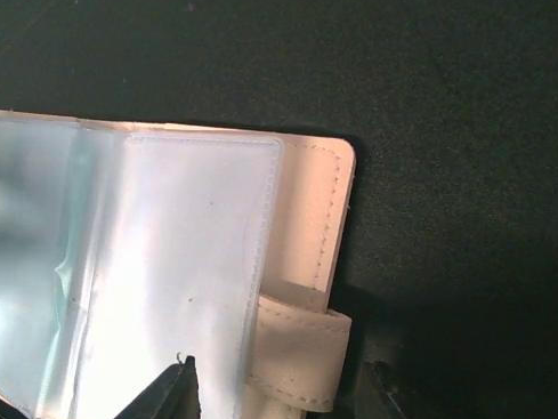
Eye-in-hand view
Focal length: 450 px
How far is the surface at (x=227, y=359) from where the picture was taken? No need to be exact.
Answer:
4 inches
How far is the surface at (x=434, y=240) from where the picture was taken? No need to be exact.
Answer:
4 inches
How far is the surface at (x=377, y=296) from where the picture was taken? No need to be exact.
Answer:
4 inches
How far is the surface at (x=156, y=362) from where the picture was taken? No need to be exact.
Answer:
5 inches
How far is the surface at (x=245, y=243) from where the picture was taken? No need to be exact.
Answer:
4 inches
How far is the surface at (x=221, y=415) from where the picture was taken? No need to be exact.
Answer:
4 inches
